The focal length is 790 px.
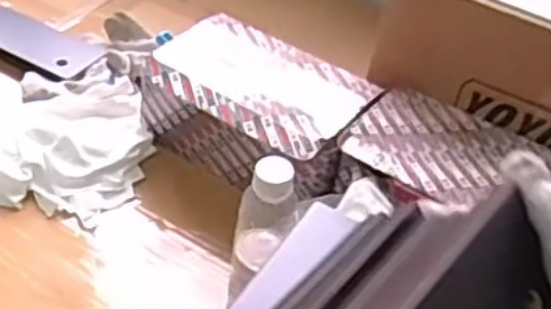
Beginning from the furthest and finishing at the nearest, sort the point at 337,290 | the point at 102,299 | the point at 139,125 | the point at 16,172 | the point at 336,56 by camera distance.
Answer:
the point at 336,56 → the point at 139,125 → the point at 16,172 → the point at 102,299 → the point at 337,290

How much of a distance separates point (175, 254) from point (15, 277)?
6.40 inches

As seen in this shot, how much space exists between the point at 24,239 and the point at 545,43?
1.861 feet

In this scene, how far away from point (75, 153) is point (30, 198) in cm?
7.0

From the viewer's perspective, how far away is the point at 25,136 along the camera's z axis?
0.87 m

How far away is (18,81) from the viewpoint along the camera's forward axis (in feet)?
3.21

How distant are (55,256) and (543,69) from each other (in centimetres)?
53.5

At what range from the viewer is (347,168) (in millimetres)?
820

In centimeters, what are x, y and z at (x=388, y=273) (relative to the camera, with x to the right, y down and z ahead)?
(5.8, 6.1, 40.8)

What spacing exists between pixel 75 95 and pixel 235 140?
0.23 metres

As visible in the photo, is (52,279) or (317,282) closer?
(317,282)

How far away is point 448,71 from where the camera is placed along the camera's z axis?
0.88 m

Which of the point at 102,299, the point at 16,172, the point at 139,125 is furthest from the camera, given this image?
the point at 139,125

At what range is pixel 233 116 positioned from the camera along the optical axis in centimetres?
83.1

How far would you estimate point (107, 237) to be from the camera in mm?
821

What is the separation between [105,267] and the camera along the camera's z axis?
78.4 centimetres

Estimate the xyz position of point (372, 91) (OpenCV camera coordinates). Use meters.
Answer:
(0.108, -0.070, 0.892)

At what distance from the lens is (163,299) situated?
76.4 cm

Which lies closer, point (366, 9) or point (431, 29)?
point (431, 29)

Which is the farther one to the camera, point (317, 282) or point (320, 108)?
point (320, 108)

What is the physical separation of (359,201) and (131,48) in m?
0.43

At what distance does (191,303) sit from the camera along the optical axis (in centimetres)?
76.2

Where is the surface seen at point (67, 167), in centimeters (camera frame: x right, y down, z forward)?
(-22.8, 1.4, 85.4)
